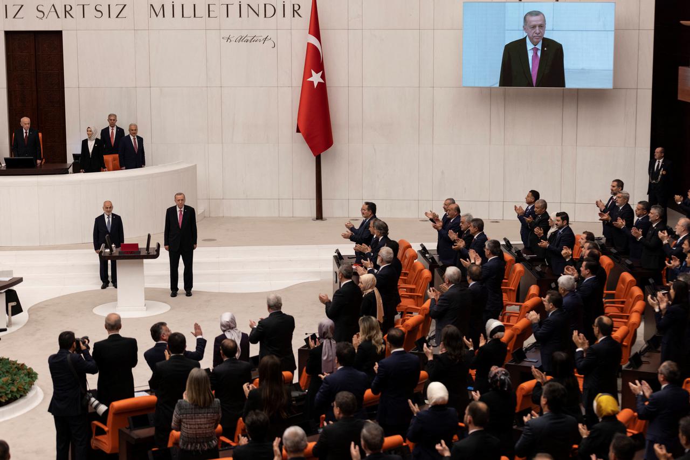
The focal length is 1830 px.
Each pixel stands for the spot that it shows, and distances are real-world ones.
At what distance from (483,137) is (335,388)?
24432 millimetres

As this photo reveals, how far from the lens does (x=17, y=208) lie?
3219 centimetres

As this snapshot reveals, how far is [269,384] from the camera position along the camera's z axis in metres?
13.8

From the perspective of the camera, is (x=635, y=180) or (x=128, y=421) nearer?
(x=128, y=421)

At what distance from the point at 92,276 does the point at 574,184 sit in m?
12.1

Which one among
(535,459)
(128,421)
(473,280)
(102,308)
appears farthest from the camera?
(102,308)

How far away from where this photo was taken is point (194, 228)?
90.8 ft

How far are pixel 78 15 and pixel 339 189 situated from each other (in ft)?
21.5

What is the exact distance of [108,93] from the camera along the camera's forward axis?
125 feet

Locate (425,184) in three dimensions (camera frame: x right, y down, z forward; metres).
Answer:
(1.70, -0.97, 38.62)

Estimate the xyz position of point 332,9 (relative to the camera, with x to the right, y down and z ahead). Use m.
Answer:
(-0.25, -4.52, 37.66)

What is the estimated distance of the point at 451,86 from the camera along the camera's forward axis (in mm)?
37875

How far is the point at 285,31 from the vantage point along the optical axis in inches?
1487

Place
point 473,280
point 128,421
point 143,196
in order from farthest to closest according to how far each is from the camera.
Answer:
point 143,196 > point 473,280 > point 128,421

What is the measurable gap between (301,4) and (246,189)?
423 cm

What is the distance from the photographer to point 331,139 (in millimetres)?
37719

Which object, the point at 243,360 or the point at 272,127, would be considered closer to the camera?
the point at 243,360

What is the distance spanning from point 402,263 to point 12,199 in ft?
29.0

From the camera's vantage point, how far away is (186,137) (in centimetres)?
3859

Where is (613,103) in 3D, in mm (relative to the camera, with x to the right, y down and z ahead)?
(5482, -2579, 37437)

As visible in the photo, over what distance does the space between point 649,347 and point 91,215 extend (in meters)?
16.3

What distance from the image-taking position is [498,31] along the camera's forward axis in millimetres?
35937
